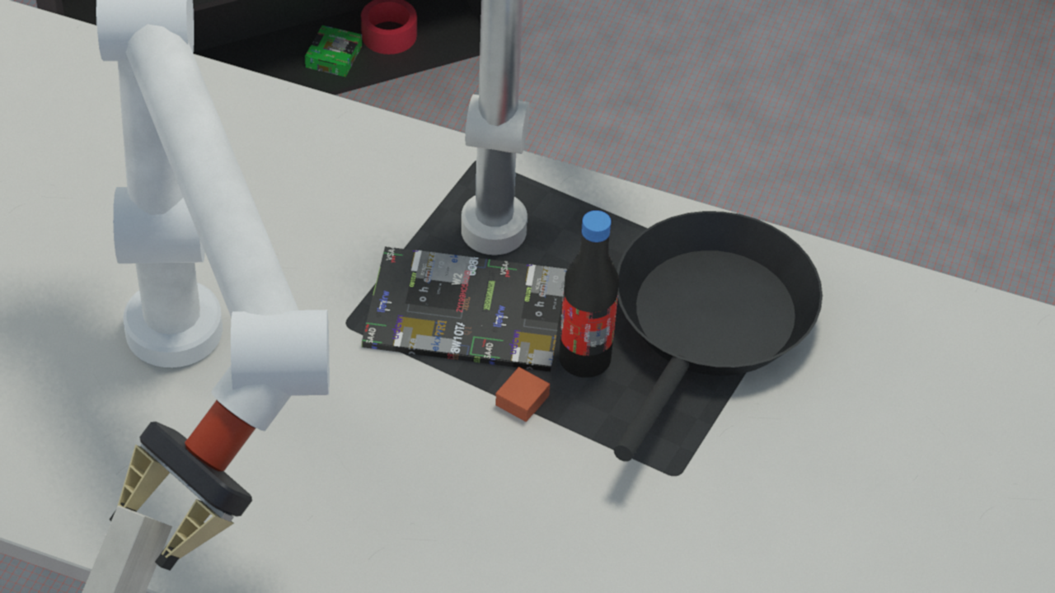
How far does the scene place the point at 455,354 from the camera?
2.54 metres

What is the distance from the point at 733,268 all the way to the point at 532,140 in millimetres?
1353

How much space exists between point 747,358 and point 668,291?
0.435ft

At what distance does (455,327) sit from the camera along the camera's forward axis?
2566 millimetres

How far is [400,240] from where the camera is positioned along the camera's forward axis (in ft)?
8.74

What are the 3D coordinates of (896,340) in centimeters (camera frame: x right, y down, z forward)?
(42.9, 5.1, 258.9)

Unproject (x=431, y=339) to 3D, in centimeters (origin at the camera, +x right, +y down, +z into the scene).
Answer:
(-11.0, 5.0, 255.2)

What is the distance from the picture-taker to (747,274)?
2.64 metres

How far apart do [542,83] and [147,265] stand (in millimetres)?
1721

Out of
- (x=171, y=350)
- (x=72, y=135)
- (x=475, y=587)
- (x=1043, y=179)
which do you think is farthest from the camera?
(x=1043, y=179)

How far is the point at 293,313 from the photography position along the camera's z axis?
2.15 meters

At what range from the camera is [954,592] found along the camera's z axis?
2363 mm

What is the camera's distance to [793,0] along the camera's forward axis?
13.864 ft

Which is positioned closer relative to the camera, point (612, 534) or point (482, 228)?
point (612, 534)

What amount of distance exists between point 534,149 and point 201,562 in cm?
171.6

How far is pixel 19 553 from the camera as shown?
93.47 inches

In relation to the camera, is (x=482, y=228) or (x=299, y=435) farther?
(x=482, y=228)
